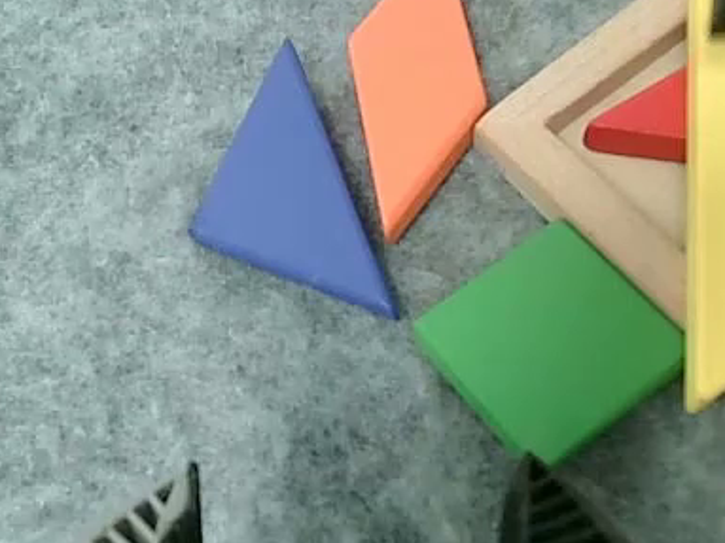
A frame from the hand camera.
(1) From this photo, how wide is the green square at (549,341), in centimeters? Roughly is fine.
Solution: Around 4 centimeters across.
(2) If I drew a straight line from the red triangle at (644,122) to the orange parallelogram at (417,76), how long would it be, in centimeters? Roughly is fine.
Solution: ~5 centimeters
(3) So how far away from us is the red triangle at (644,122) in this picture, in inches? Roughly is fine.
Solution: I'd say 6 inches.
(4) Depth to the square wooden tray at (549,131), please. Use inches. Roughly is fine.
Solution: It's about 7 inches away.
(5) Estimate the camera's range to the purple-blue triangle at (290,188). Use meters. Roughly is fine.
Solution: I'd estimate 0.17 meters.
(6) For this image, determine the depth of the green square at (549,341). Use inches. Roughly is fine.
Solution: Around 6 inches.
